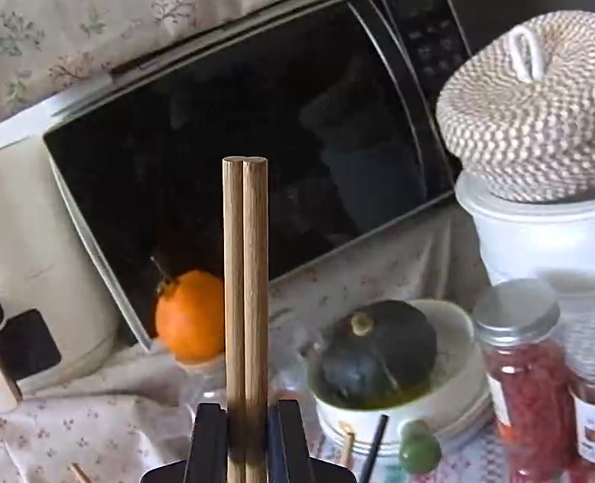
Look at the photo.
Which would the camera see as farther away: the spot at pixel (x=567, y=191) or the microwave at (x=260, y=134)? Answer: microwave at (x=260, y=134)
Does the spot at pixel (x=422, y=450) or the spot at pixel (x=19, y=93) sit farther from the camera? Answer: spot at pixel (x=19, y=93)
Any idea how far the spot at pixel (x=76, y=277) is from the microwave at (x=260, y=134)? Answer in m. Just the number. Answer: 0.283
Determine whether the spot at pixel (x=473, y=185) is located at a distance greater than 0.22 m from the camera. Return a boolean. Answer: True
